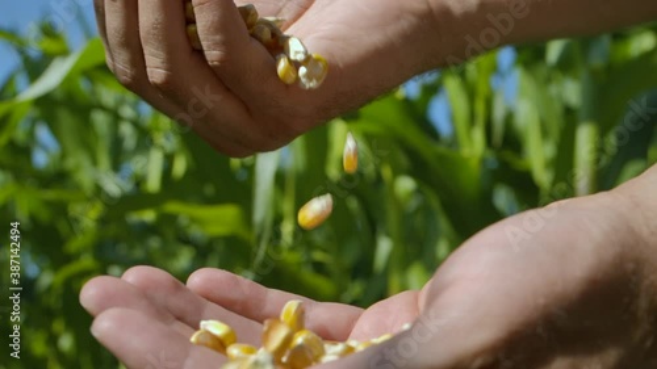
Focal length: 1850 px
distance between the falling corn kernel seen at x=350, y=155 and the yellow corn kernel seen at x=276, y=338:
131 millimeters.
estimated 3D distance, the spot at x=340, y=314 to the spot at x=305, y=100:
78 millimeters.
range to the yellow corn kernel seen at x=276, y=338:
452 millimeters.
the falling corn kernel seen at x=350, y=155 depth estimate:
573 millimeters.
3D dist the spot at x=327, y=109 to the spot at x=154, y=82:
55 millimeters.
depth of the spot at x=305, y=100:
552 millimeters.
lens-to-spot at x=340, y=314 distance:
504 millimeters.
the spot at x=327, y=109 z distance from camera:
561 millimeters.
